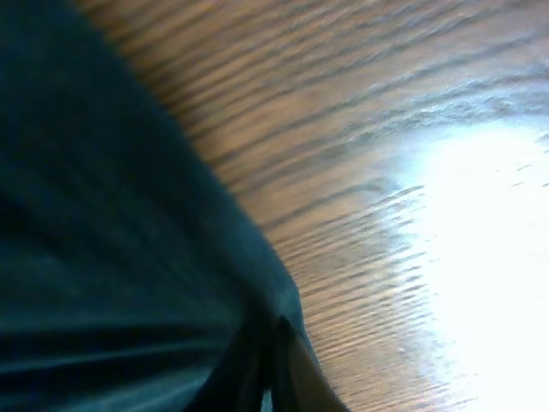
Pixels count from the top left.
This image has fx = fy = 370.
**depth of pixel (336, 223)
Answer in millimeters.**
85

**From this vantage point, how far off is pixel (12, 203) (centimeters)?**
7.9

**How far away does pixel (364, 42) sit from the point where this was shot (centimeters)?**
6.9

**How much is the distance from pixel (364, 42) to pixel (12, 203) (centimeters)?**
8.0

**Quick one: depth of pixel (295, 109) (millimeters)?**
73

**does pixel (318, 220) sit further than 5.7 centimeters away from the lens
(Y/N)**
Y.

